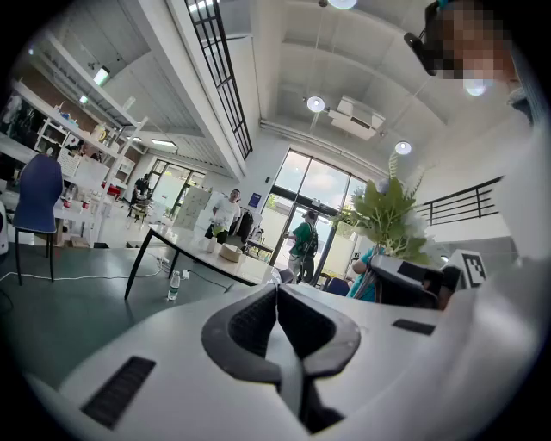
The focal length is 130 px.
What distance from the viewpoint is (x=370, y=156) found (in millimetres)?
3103

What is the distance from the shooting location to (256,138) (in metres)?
3.560

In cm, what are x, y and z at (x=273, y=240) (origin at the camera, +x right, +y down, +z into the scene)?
(-5.2, 56.3, 350.8)

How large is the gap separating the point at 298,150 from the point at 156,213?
4.800m

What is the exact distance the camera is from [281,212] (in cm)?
360.9

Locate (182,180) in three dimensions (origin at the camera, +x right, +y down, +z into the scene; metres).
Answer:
(-2.700, -1.165, 3.261)

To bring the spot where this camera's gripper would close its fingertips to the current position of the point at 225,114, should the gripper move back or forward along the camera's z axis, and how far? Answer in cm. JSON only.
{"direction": "forward", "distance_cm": 172.9}

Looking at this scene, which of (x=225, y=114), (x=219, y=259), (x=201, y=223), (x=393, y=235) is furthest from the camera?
(x=201, y=223)

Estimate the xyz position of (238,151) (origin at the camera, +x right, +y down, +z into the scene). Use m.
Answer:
(-0.896, -1.707, 2.934)

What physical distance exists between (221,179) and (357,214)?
366.4cm

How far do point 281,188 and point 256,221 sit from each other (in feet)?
3.926

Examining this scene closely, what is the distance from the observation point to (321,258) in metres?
3.456

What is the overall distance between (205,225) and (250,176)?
1.765 metres

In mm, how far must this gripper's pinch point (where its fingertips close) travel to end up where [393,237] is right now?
211

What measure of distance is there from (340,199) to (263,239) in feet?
8.383

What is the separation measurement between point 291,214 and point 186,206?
279.7 centimetres

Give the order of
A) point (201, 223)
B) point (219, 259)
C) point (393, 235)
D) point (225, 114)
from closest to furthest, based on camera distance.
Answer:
point (393, 235) < point (219, 259) < point (225, 114) < point (201, 223)

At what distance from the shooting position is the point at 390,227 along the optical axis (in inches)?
7.37

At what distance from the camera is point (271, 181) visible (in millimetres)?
3478

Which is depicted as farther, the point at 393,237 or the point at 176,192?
the point at 176,192

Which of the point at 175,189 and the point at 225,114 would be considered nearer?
the point at 225,114

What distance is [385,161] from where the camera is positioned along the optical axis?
9.911ft

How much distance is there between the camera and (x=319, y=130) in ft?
10.664

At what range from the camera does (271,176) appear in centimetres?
351.1

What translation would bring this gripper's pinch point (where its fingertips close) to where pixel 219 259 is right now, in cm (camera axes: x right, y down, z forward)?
(-41.8, 23.6, 77.7)

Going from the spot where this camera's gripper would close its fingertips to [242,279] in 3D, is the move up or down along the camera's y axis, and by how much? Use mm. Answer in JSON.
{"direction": "down", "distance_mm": 325}
